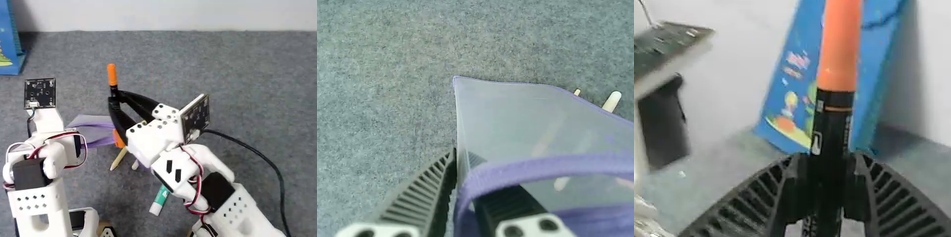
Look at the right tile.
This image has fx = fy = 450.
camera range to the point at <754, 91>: 94.3 centimetres
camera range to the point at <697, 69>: 113.0 centimetres
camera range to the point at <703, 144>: 125.1 centimetres
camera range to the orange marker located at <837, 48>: 12.3 centimetres
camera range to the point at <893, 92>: 61.2 centimetres
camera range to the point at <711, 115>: 115.5 centimetres
